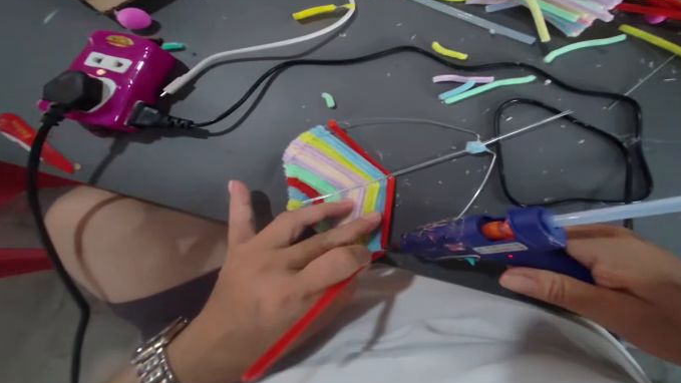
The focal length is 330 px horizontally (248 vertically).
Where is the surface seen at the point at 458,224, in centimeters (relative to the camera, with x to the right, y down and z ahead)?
(6.7, 2.4, 18.4)

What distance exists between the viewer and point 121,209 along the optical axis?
30.8 centimetres

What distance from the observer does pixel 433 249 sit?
0.201m

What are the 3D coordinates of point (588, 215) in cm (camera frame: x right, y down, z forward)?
(11.3, 1.5, 14.2)

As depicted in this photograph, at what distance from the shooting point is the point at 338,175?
0.263 metres

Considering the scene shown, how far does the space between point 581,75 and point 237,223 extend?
12.66 inches

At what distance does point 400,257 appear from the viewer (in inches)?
10.24

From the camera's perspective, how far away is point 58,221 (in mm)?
309

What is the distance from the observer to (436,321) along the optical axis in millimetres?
233

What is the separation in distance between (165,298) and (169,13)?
0.351 m

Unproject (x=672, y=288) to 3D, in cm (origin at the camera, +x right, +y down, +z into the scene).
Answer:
(15.3, 5.9, 14.5)

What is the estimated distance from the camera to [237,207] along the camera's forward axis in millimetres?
248

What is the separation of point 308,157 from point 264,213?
2.78 inches

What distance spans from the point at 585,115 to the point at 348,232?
0.232m

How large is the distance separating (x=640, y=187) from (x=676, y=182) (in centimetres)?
3.0

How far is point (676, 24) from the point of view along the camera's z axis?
235 mm

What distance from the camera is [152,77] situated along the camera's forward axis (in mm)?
271
